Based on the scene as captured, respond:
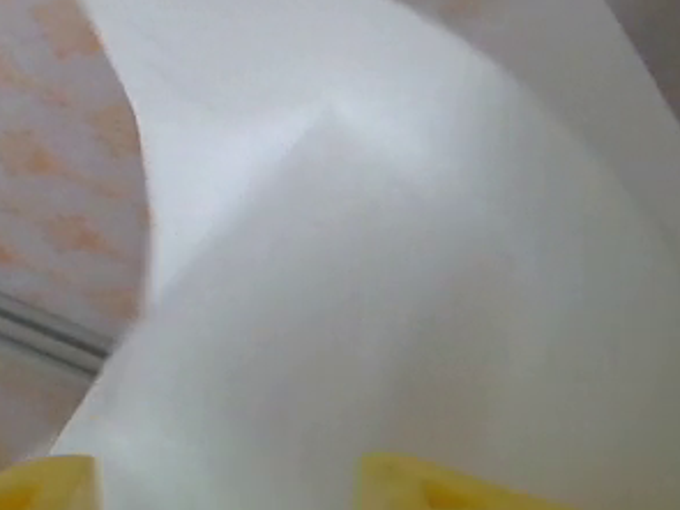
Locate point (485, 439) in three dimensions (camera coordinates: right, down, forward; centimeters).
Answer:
(2.1, 2.7, 14.0)

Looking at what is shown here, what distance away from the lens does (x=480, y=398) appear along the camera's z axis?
0.143 m

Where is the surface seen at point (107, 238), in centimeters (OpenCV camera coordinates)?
(-18.7, -1.2, 71.1)

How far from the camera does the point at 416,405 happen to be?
141 millimetres

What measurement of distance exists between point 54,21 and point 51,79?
2.01 inches

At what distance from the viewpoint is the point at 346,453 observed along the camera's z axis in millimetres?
135

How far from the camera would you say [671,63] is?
507 mm

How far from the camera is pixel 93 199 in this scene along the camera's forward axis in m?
0.672

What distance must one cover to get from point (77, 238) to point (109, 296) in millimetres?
79

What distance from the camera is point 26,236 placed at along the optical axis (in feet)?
2.370

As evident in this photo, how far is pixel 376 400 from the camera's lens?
14.0 cm

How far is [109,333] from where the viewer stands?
824 millimetres
